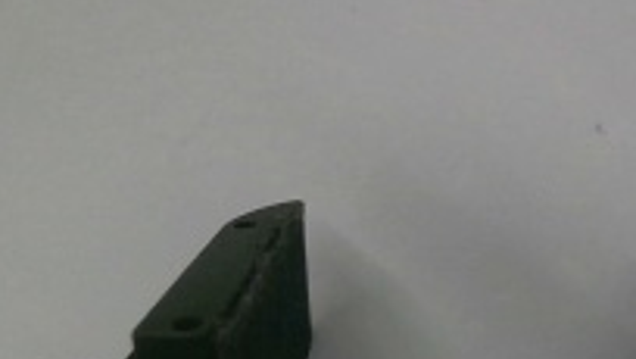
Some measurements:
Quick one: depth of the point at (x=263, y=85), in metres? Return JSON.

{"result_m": 0.135}

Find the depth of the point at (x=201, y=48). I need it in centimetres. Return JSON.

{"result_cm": 14.2}

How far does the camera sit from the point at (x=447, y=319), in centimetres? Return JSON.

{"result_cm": 10.4}

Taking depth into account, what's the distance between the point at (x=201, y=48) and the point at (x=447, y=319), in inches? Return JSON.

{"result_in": 2.9}

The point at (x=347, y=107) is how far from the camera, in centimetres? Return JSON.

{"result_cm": 12.9}

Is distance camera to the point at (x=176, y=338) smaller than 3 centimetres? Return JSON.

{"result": false}

